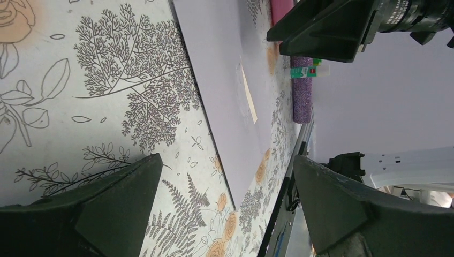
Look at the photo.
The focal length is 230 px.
To be level with the grey paper envelope @ (209, 18), the gripper must still advance 5.0 inches.
The off-center distance of the grey paper envelope @ (209, 18) from the gripper centerline is 0.6 inches to the left.
